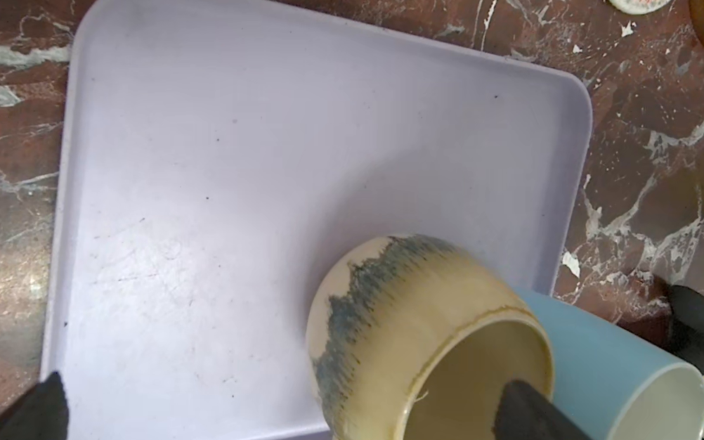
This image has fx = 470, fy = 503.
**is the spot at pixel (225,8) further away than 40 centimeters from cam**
no

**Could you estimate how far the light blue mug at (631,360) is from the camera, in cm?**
The depth of the light blue mug at (631,360) is 25 centimeters.

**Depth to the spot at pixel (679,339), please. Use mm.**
The spot at pixel (679,339) lies at roughly 479 millimeters from the camera.

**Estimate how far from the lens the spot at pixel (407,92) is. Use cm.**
The camera sees the spot at pixel (407,92) at a depth of 26 centimeters.

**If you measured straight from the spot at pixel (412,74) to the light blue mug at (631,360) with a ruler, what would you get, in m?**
The straight-line distance between the spot at pixel (412,74) and the light blue mug at (631,360) is 0.16 meters.

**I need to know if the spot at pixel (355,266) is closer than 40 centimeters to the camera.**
yes

